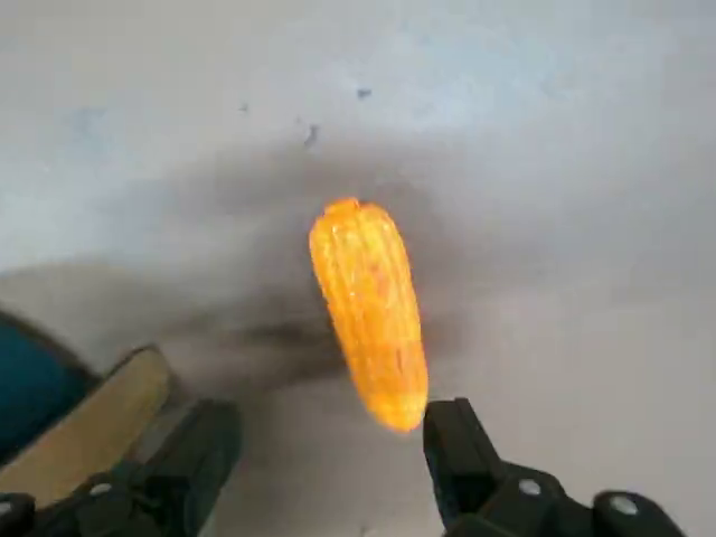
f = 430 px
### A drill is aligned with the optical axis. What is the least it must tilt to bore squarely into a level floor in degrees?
16°

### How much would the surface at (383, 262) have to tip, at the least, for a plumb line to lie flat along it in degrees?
64°

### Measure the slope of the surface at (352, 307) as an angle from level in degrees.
19°

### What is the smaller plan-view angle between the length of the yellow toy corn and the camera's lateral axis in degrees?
73°

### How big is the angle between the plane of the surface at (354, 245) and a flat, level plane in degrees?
9°

